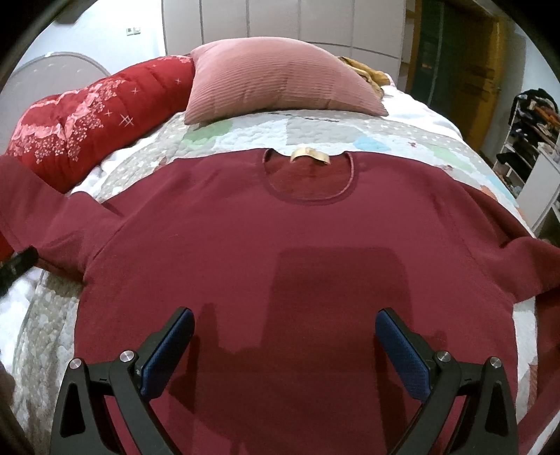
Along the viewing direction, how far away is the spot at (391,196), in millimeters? 187
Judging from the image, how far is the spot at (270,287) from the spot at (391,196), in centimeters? 14.5
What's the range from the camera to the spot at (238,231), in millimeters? 164
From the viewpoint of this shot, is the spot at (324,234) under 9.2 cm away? no
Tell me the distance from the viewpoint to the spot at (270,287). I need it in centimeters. 13.5
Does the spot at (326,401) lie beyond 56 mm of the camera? yes
